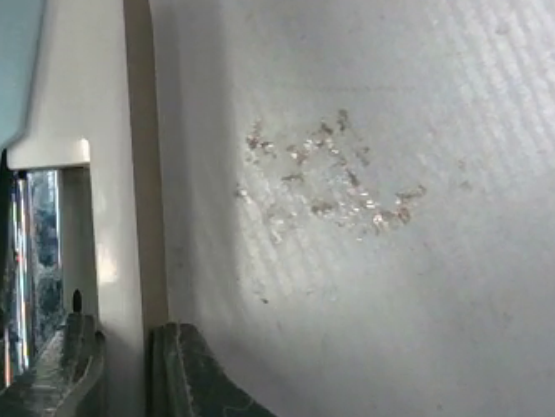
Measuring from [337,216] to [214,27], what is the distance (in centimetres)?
5.1

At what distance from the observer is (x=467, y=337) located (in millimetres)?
143

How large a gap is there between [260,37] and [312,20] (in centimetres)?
1.2

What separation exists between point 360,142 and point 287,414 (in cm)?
5.8

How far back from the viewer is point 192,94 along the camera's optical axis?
0.165 metres

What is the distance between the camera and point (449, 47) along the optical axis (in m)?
0.146

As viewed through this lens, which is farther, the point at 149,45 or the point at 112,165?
the point at 149,45

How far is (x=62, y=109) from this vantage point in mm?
141

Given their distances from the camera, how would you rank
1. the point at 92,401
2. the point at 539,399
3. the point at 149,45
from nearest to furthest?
1. the point at 92,401
2. the point at 539,399
3. the point at 149,45

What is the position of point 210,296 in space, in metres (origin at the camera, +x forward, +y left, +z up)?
(0.161, 0.015, -0.020)

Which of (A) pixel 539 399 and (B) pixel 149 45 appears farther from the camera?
(B) pixel 149 45

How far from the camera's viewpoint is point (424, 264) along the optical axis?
146mm

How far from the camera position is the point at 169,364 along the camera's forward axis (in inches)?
4.40

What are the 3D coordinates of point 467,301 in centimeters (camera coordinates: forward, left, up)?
(14.3, -3.5, -1.8)

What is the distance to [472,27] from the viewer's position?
0.145m

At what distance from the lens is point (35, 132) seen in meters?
0.141

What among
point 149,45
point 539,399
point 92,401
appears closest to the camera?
point 92,401

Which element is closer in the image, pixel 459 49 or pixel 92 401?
pixel 92 401

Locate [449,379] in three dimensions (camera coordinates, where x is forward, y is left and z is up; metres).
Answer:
(0.143, -0.032, -0.033)

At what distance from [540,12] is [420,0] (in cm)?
2.1

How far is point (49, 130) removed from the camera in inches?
5.56

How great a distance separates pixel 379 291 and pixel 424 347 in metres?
0.014

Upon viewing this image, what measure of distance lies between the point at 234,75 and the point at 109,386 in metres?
0.072
